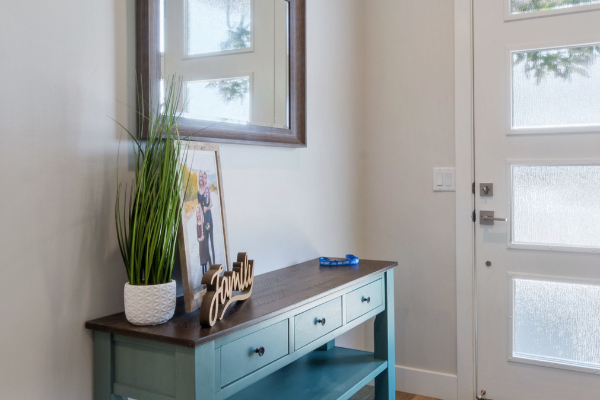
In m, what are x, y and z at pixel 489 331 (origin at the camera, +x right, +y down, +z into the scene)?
(0.88, 0.61, 2.48)

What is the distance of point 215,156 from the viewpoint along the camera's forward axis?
6.03ft

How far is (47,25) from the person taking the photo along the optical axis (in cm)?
147

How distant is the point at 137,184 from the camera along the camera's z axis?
5.00 feet

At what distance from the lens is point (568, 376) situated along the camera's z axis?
7.51ft

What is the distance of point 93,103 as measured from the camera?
1.57m

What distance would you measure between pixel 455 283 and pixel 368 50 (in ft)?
4.06

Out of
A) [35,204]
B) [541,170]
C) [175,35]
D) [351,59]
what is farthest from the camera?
[351,59]

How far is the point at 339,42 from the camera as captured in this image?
2671mm

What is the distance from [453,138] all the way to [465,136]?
6cm

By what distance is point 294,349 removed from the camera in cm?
173

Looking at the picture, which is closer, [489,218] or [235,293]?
[235,293]

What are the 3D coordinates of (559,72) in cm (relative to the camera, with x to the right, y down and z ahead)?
(111, -55, 229)

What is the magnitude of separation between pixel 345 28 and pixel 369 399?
1.74 m

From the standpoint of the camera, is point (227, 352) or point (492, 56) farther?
point (492, 56)

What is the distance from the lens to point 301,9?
7.84 feet

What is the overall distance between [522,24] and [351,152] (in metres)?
0.97

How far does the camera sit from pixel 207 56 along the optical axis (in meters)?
1.87

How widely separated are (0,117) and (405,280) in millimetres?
1879

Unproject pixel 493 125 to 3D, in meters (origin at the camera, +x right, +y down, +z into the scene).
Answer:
(0.88, -0.34, 2.45)

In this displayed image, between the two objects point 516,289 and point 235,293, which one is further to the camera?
point 516,289

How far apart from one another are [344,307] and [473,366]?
0.92 meters

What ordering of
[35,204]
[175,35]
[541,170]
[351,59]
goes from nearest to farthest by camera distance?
[35,204]
[175,35]
[541,170]
[351,59]
